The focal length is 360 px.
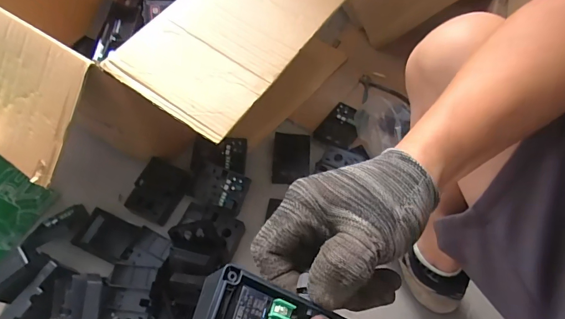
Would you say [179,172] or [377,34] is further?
[377,34]

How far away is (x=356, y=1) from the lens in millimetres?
932

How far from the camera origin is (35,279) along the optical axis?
0.65m

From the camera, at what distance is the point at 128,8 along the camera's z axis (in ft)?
3.12

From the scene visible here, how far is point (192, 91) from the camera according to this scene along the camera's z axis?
1.756ft

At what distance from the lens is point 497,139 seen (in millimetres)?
276

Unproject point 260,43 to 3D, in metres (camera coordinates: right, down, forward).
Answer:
(-0.035, -0.191, 0.590)

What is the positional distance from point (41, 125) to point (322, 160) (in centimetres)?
52.5

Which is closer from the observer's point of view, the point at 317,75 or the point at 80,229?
the point at 80,229

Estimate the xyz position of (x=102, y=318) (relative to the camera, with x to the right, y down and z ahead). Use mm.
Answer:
(-316, 279, 638)

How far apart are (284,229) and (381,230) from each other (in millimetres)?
60

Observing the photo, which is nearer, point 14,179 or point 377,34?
point 14,179

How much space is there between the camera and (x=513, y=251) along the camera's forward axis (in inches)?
15.28

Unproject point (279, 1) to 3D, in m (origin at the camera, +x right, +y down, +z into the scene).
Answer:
(-0.005, -0.280, 0.635)

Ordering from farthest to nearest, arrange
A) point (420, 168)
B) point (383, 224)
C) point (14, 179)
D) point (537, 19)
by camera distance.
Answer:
point (14, 179), point (537, 19), point (420, 168), point (383, 224)

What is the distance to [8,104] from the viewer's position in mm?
614

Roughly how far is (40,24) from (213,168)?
0.71 metres

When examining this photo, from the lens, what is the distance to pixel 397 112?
81.9 centimetres

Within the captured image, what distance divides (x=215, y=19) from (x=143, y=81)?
16.5cm

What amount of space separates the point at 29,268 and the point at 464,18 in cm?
76.9

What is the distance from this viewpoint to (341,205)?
0.22 m

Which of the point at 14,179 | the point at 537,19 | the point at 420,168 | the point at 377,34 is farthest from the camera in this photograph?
the point at 377,34

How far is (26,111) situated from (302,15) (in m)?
0.49
